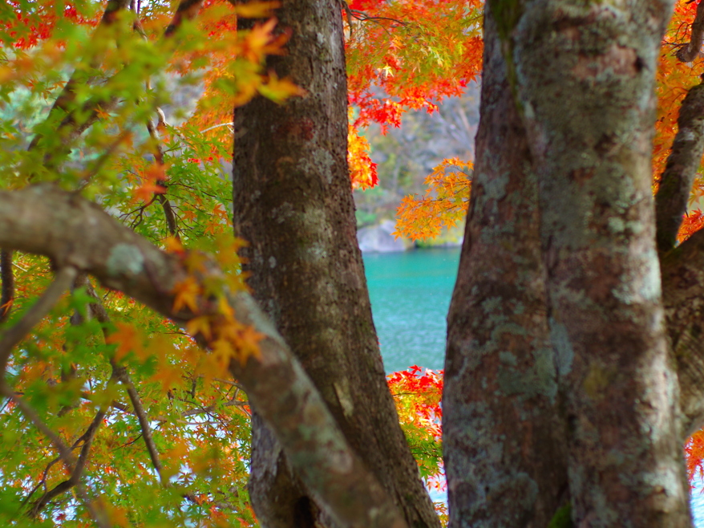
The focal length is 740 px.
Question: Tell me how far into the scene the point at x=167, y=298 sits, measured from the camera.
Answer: Approximately 2.17 meters.

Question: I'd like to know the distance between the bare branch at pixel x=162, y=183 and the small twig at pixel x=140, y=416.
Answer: The distance is about 0.92 meters.

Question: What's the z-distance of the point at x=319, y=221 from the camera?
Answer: It's roughly 2.51 meters from the lens.

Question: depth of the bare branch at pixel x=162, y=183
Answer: Estimated at 3.00 meters.

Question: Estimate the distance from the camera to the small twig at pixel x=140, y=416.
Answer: I'd say 2.84 meters.

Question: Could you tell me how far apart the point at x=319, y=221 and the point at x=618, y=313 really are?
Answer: My estimate is 1.01 meters.

